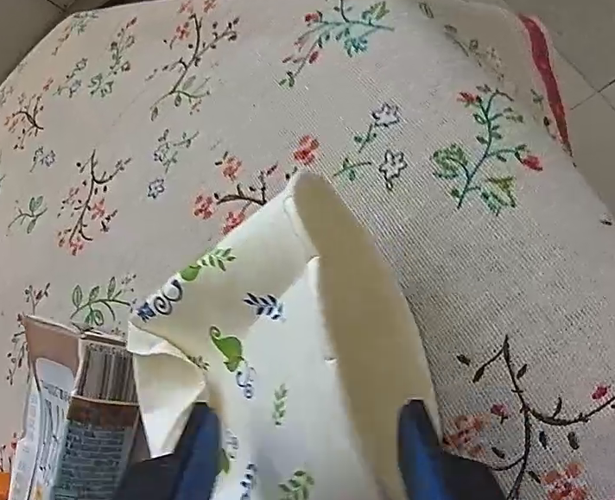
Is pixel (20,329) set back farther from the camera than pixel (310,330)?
Yes.
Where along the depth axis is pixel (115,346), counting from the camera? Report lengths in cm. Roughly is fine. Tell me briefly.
I'd say 17 centimetres.
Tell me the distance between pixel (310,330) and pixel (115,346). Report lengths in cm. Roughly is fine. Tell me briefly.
Straight line: 9 centimetres.
